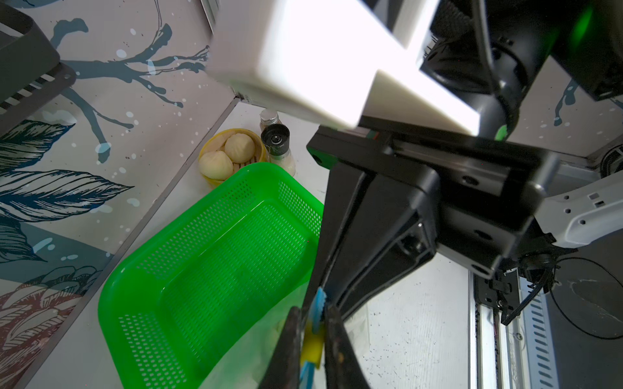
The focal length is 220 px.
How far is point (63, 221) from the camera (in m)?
0.42
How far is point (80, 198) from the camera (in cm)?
44.0
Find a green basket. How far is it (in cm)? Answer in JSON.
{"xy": [189, 292], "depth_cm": 43.8}
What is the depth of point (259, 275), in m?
0.45
